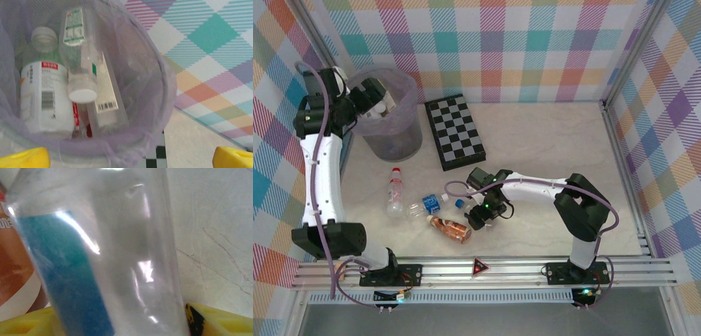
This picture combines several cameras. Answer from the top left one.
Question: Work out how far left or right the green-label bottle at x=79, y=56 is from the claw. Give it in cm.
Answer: 7.3 cm to the left

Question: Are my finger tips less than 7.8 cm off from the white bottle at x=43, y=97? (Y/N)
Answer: N

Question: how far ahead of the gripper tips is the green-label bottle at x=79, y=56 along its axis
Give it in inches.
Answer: 6.8 in

